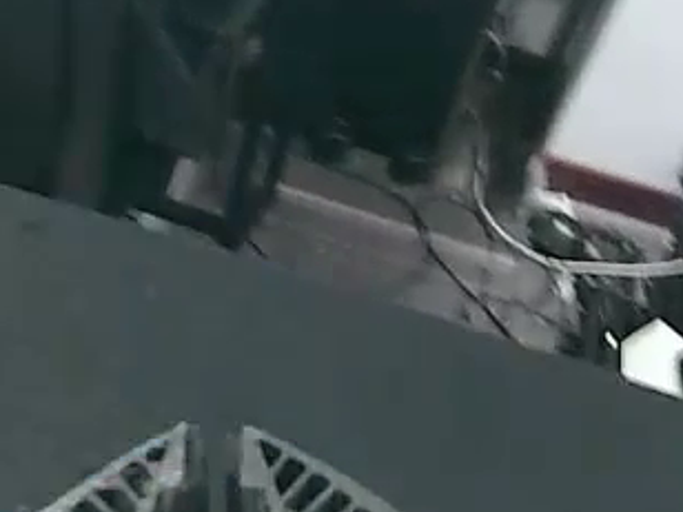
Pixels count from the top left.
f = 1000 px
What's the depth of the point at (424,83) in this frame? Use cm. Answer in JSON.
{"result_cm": 144}
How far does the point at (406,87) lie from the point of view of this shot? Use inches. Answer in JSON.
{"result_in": 57}
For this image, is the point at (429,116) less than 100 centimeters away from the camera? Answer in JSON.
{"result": false}
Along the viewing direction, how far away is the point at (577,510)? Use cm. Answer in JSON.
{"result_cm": 36}
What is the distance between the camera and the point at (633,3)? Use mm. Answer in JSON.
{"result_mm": 1447}
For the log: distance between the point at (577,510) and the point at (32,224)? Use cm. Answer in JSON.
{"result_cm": 24}
